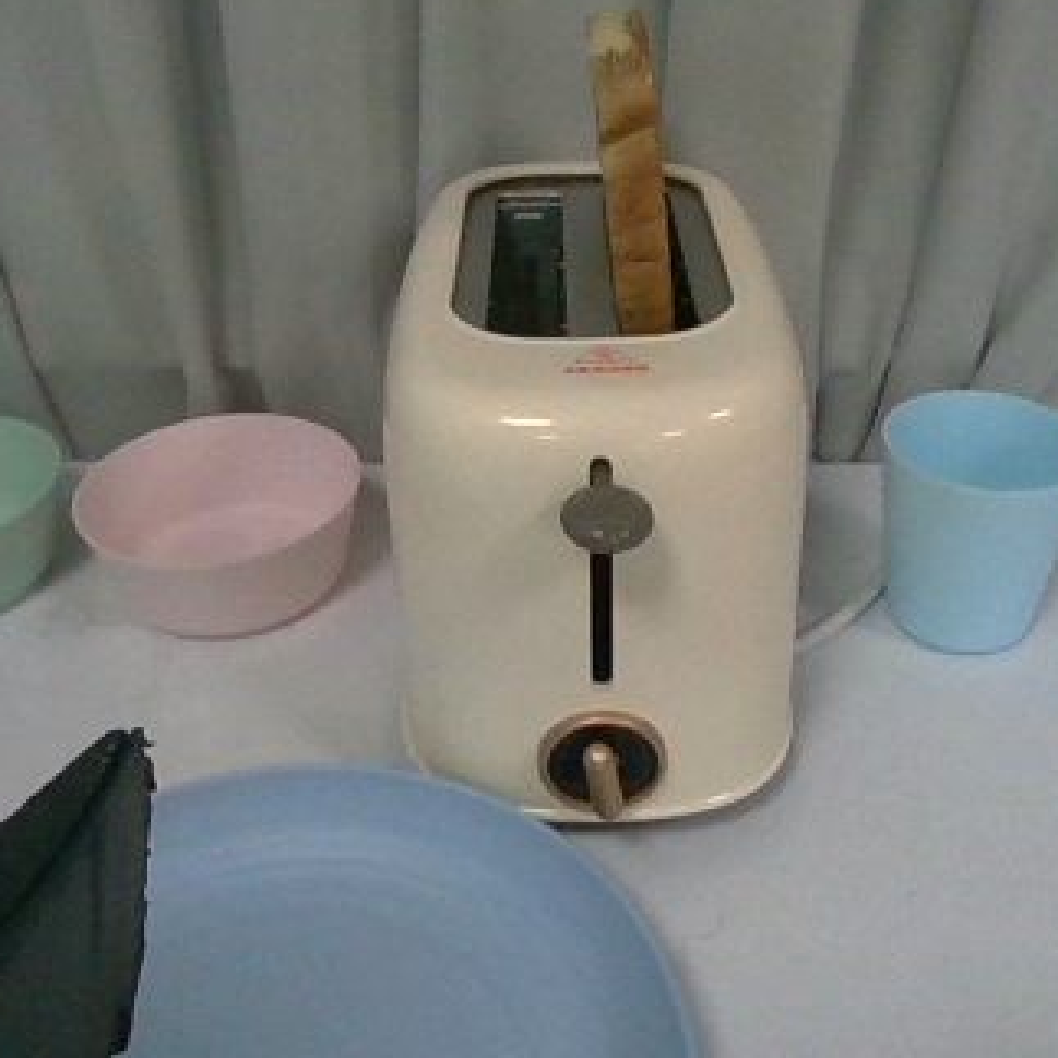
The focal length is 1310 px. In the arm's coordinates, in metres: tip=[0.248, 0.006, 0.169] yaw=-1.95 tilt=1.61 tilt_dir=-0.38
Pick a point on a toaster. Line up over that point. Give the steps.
Toaster: at (597, 506)
Going straight down, the gripper lands: below the picture
Offset right in the picture ≈ 0.006 m
Offset up in the picture ≈ 0.222 m
Picture right, in the arm's axes = (cos(yaw), sin(yaw)) = (cos(-1.95), sin(-1.95)) = (-0.370, -0.929)
Picture up, in the arm's axes = (-sin(yaw), cos(yaw)) = (0.929, -0.370)
Move = offset right · picture right + offset up · picture up = 0.006 · (-0.370, -0.929) + 0.222 · (0.929, -0.370) = (0.204, -0.088) m
Goal = tip + move = (0.248, 0.006) + (0.204, -0.088) = (0.452, -0.082) m
Length of the move = √(0.204² + (-0.088)²) = 0.222 m
Lined up before the move (within 0.02 m)? 0.222 ≥ 0.02, so no
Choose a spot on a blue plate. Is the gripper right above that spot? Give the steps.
Blue plate: at (378, 1003)
Going straight down, the gripper lands: below the picture
Offset right in the picture ≈ -0.059 m
Offset up in the picture ≈ 0.179 m
Picture right, in the arm's axes = (cos(yaw), sin(yaw)) = (cos(-1.95), sin(-1.95)) = (-0.370, -0.929)
Picture up, in the arm's axes = (-sin(yaw), cos(yaw)) = (0.929, -0.370)
Move = offset right · picture right + offset up · picture up = -0.059 · (-0.370, -0.929) + 0.179 · (0.929, -0.370) = (0.188, -0.011) m
Goal = tip + move = (0.248, 0.006) + (0.188, -0.011) = (0.436, -0.005) m
Length of the move = √(0.188² + (-0.011)²) = 0.188 m
Lined up (within 0.02 m)? 0.188 ≥ 0.02, so no
